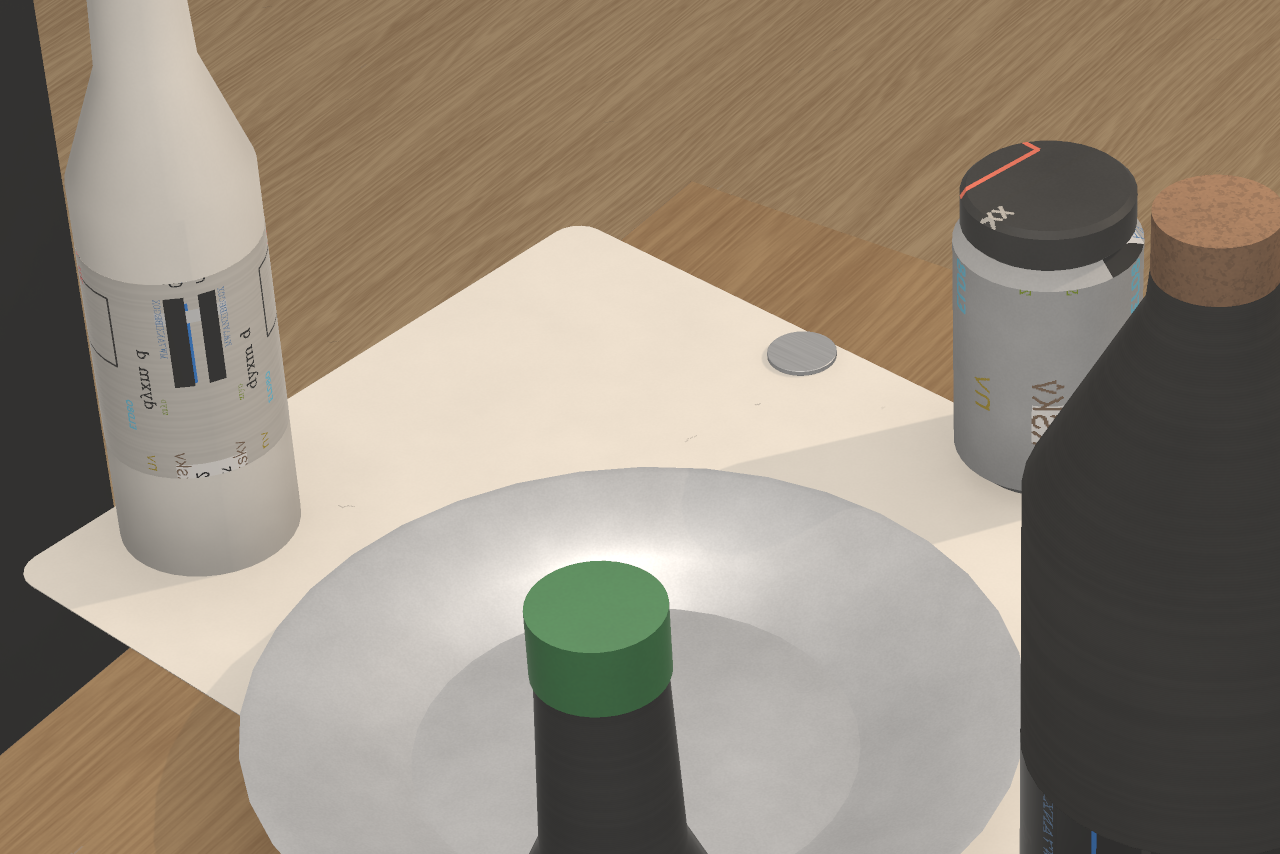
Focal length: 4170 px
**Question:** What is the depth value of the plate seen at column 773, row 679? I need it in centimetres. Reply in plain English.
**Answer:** 129 cm or so.

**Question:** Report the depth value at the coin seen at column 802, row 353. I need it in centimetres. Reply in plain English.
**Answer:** That's 143 cm.

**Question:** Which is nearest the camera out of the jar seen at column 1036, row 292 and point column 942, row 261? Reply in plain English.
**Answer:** The jar seen at column 1036, row 292 is closer to the camera.

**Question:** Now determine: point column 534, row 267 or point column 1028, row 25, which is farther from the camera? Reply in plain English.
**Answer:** My answer is point column 1028, row 25.

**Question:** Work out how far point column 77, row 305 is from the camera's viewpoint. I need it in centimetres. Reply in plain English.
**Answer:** It's about 181 cm away.

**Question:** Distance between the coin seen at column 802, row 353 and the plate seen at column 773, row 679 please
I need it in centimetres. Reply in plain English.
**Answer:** roughly 18 cm

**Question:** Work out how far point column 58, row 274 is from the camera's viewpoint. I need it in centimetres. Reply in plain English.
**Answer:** About 179 cm from the camera.

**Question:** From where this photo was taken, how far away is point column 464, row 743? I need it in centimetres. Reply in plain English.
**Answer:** Maybe 127 cm.

